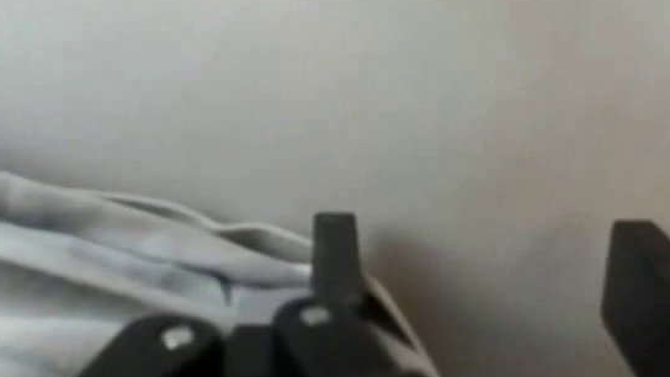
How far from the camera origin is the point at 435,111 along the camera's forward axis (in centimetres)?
18.2

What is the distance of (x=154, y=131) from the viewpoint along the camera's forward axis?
0.182 metres

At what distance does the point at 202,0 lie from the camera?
0.185 m

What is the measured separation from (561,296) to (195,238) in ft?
0.238

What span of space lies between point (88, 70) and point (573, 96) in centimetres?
9.9

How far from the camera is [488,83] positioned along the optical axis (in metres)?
0.184

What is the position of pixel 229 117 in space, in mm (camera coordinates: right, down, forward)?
(-21, -14, 182)

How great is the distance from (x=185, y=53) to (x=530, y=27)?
71 mm

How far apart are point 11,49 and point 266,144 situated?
0.184 ft

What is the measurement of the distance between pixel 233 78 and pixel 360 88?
26 millimetres

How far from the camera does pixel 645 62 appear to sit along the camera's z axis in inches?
7.36

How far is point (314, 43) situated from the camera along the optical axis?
0.184m

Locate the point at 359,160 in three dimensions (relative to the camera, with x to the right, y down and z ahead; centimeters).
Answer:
(0.5, -0.6, 18.1)

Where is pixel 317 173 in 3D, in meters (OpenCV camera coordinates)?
(-0.004, -0.003, 0.181)

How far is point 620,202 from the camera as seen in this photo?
0.603ft

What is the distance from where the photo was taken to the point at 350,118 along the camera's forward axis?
0.181m

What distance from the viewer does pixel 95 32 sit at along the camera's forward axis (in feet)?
0.604

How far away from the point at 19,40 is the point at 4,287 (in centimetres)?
5.2
